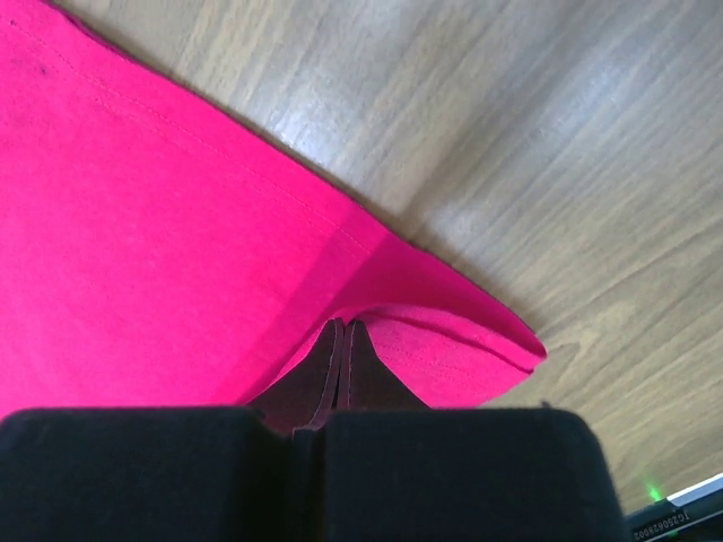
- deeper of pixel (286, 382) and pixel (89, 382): Pixel (89, 382)
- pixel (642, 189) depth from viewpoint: 0.161 m
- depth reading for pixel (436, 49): 0.149 m
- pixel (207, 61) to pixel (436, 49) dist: 0.083 m
